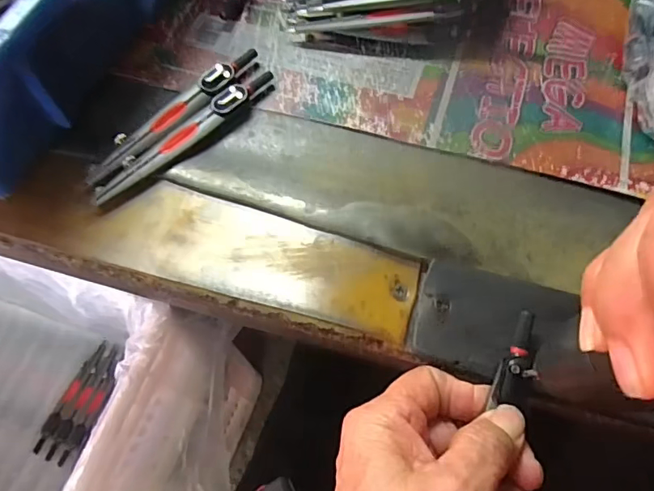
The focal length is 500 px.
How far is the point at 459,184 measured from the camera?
0.274 metres

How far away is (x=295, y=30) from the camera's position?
1.077 ft

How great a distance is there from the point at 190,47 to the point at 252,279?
0.559 ft

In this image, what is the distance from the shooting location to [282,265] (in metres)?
0.254

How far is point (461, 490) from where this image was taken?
0.168 metres

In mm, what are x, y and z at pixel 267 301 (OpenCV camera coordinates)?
(-29, 27, 243)

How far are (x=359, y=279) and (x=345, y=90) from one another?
12.4cm

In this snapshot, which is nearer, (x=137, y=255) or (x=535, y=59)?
(x=137, y=255)

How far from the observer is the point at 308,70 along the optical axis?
1.032 feet

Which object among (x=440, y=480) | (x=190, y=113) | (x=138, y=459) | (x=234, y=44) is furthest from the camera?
(x=138, y=459)

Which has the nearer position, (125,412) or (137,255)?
(137,255)

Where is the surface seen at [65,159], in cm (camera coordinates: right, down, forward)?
(-14.2, -4.7, 27.2)

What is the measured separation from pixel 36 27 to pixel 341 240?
178mm

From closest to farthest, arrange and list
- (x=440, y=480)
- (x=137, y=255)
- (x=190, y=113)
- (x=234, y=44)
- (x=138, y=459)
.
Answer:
(x=440, y=480) < (x=137, y=255) < (x=190, y=113) < (x=234, y=44) < (x=138, y=459)

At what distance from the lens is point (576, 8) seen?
0.328 meters

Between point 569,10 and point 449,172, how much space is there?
155 mm

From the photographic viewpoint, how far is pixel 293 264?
0.254 m

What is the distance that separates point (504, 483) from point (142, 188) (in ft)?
0.745

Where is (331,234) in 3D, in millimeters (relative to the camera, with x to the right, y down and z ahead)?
(2, -6, 263)

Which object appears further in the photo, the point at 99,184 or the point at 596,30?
the point at 596,30

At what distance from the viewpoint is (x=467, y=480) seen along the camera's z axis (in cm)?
17.2

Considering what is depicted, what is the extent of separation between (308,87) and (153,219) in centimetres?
12.3

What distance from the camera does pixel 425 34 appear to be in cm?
31.3
